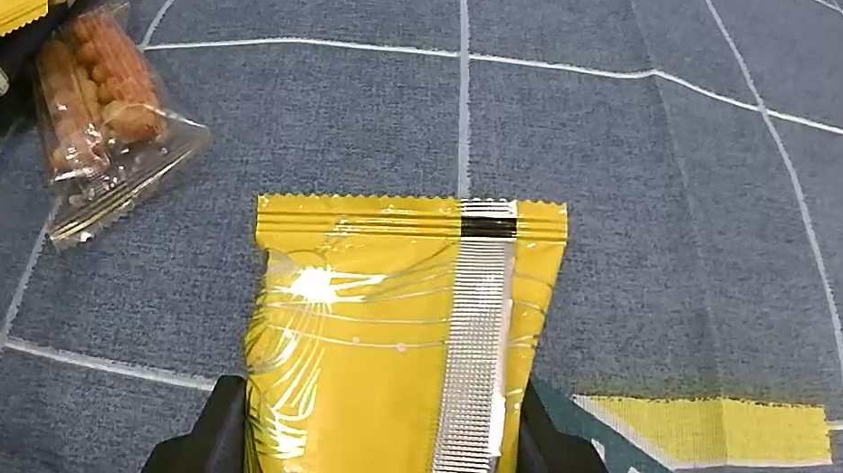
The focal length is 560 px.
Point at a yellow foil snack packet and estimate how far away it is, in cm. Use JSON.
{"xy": [397, 321], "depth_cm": 11.3}
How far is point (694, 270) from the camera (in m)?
0.14
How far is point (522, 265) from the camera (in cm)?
11.6
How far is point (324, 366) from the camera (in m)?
0.11
